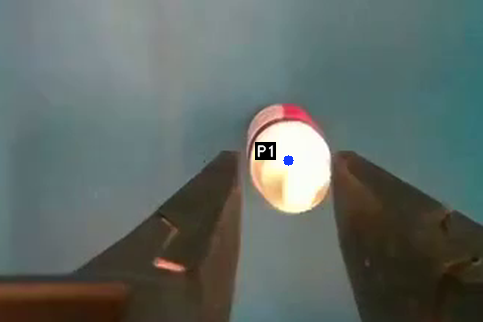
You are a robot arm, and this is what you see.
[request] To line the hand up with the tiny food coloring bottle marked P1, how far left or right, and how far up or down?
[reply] left: 0.3 centimeters; up: 1.0 centimeters
